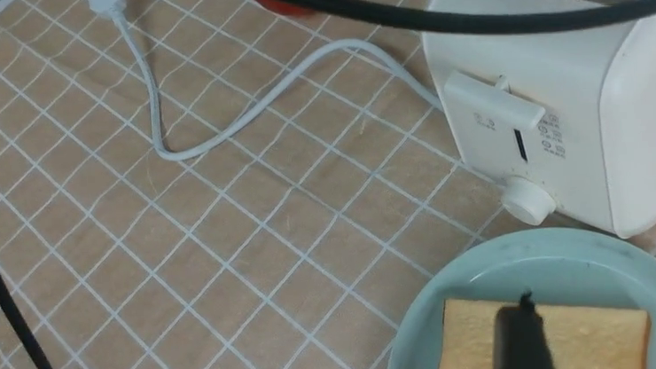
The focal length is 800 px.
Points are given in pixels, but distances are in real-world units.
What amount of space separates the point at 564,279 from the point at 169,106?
39.0cm

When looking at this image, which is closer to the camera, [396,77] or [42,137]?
[396,77]

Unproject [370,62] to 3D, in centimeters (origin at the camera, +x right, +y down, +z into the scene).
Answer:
(3.4, -10.0, 65.5)

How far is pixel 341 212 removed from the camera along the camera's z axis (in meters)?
0.58

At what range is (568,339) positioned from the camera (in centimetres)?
43.0

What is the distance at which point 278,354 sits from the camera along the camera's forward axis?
53.8 centimetres

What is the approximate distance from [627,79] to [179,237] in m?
0.38

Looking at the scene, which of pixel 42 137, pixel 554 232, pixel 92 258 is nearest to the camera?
pixel 554 232

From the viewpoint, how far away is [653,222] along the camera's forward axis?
0.46 m

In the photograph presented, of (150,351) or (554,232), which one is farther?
(150,351)

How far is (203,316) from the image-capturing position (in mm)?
580

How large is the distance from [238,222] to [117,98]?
21.5cm

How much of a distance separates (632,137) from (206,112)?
0.40 meters

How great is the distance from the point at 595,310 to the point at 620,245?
53 millimetres

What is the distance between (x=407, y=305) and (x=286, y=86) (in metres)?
0.24

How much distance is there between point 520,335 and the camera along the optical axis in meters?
0.10

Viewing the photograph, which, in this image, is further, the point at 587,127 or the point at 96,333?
the point at 96,333

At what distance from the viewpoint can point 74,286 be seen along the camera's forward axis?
25.32 inches

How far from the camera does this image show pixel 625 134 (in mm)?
381

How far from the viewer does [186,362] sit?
0.56 meters

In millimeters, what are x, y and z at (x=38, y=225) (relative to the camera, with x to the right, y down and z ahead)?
(-245, 35, 698)

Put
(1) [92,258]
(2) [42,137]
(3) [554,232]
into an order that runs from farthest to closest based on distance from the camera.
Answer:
(2) [42,137] > (1) [92,258] > (3) [554,232]

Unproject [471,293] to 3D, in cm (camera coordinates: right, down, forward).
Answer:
(9.0, 6.8, 50.0)
